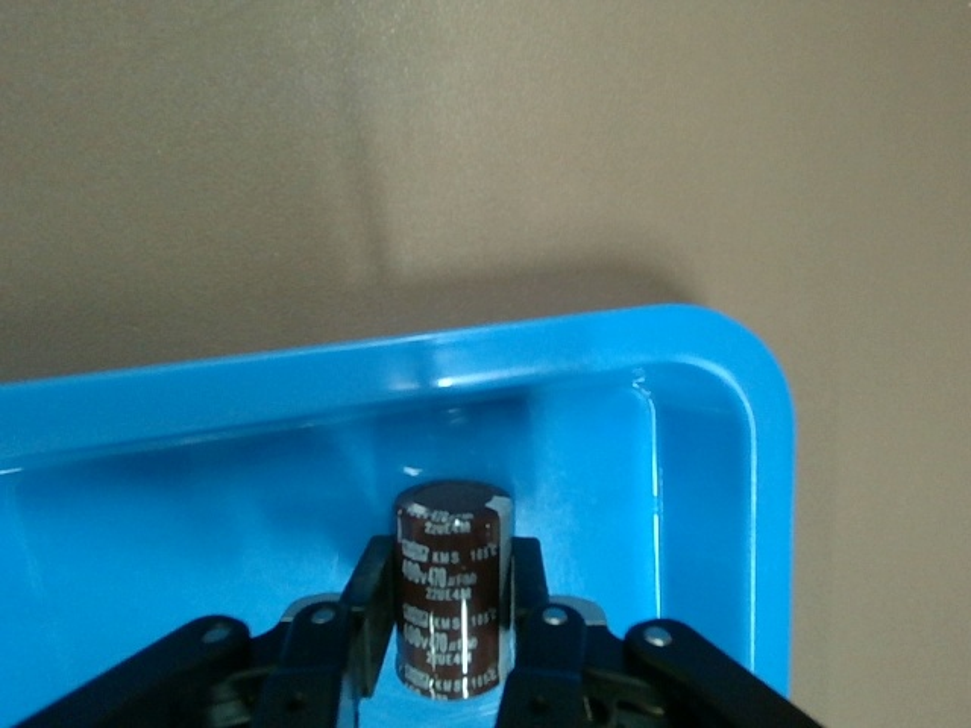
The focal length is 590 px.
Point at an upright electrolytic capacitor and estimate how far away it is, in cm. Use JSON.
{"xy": [449, 584], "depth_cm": 13.4}
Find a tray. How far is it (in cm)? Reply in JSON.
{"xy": [713, 395], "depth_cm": 14.9}
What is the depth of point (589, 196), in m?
0.16
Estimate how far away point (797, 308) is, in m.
0.18
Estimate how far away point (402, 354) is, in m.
0.12
